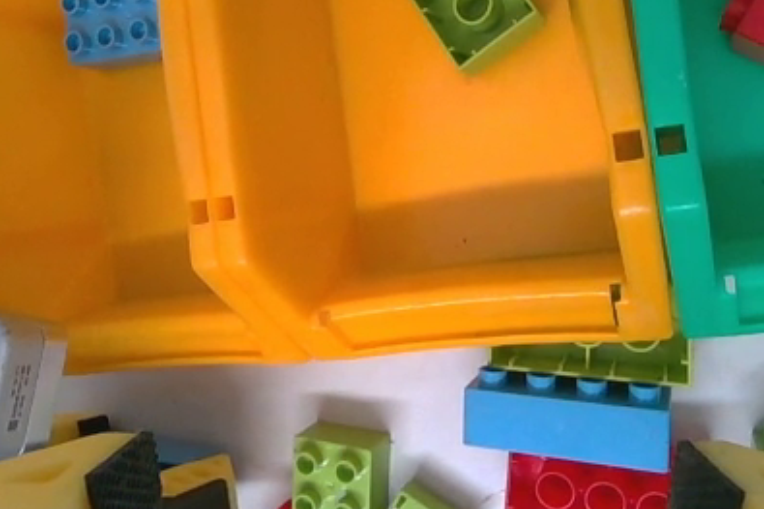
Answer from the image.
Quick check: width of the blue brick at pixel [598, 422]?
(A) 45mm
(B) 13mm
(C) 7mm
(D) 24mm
(D)
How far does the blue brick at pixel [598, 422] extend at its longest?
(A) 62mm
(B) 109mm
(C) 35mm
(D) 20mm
(A)
